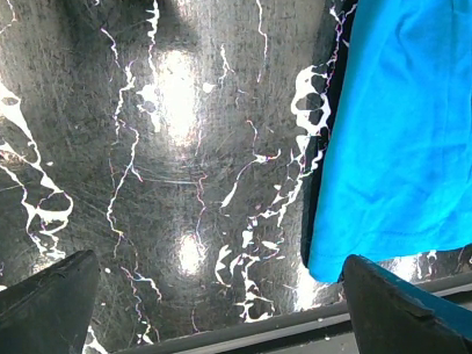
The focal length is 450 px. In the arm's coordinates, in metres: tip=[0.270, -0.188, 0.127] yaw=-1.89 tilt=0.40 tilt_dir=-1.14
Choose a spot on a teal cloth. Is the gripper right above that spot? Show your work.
Teal cloth: at (470, 62)
Going straight down, the gripper lands at: (159, 120)
Gap right in the picture ≈ 0.180 m
Gap up in the picture ≈ 0.023 m
Picture right, in the arm's axes = (cos(yaw), sin(yaw)) = (cos(-1.89), sin(-1.89)) = (-0.314, -0.949)
Picture up, in the arm's axes = (-sin(yaw), cos(yaw)) = (0.949, -0.314)
Move = gap right * picture right + gap up * picture up = 0.180 * (-0.314, -0.949) + 0.023 * (0.949, -0.314) = (-0.035, -0.178) m
New position = tip + move = (0.270, -0.188) + (-0.035, -0.178) = (0.235, -0.366) m
Distance to move = sqrt((-0.035)^2 + (-0.178)^2) = 0.181 m
Lined up (within 0.02 m)? 0.181 >= 0.02, so no
